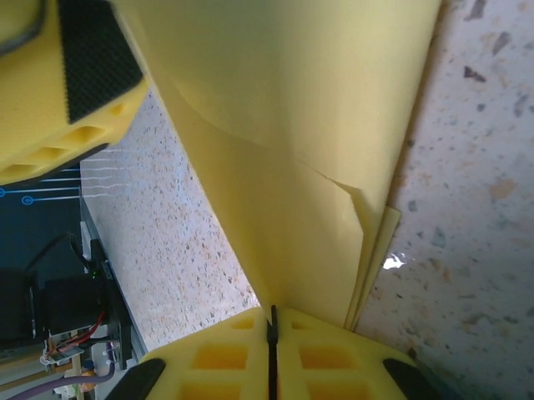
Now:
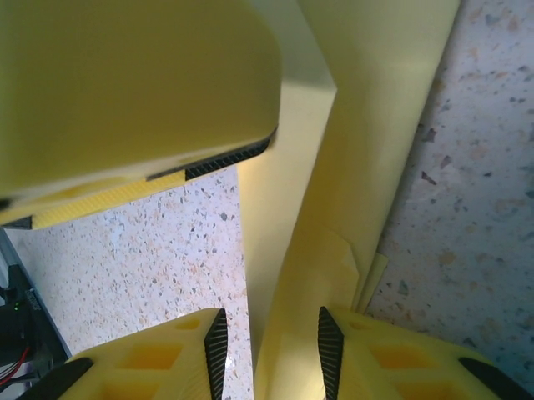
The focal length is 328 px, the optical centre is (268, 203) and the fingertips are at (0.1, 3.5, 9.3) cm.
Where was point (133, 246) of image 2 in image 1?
[171, 213]
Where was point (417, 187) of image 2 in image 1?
[457, 92]
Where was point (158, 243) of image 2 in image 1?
[189, 208]
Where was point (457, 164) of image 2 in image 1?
[520, 42]
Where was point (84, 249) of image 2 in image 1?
[137, 220]
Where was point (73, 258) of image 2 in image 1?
[131, 230]
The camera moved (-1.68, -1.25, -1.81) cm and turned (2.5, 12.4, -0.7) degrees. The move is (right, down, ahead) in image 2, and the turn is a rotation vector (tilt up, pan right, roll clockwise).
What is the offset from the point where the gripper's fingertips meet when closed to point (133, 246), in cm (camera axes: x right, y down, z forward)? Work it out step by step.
Match in image 1: (171, 213)
Lens distortion: small
With the camera's turn undone = (171, 213) rotated by (-2.5, -12.4, 0.7) degrees = (87, 227)
Shift in x = 87 - 133 = -46 px
Pixels from centre = 87 - 268 = -181 px
Depth = (focal length * move right - pixels from centre * move ahead) / shift = (328 * (-1.68) - (-181) * (-1.81)) / (-46) = (-551.04 - 327.61) / (-46) = -878.65 / (-46) = 19.1 cm
Right of the camera = (x - centre x) * depth / focal length = (133 - 268) * 19.1 / 328 = -7.9 cm
Down from the camera = (y - centre y) * depth / focal length = (246 - 203) * 19.1 / 328 = 2.5 cm
Offset = (right, down, depth) - fingertips = (-7.9, 2.5, 19.1) - (0.1, 3.5, 9.3) = (-8.0, -1.0, 9.8) cm
Would the fingertips close on that exact spot? no
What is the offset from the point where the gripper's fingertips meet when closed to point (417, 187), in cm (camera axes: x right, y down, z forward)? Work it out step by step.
Match in image 1: (457, 92)
Lens distortion: small
With the camera's turn undone = (457, 92) rotated by (-2.5, -12.4, 0.7) degrees = (371, 119)
Shift in y = 119 - 187 = -68 px
Pixels from centre = 119 - 203 = -84 px
Depth = (focal length * move down - pixels from centre * move ahead) / shift = (328 * (-1.25) - (-84) * (-1.81)) / (-68) = (-410 - 152.04) / (-68) = -562.04 / (-68) = 8.3 cm
Right of the camera = (x - centre x) * depth / focal length = (417 - 268) * 8.3 / 328 = 3.8 cm
Down from the camera = (y - centre y) * depth / focal length = (187 - 203) * 8.3 / 328 = -0.4 cm
Offset = (right, down, depth) - fingertips = (3.8, -0.4, 8.3) - (0.1, 3.5, 9.3) = (3.7, -3.9, -1.0) cm
Would the fingertips close on that exact spot? no
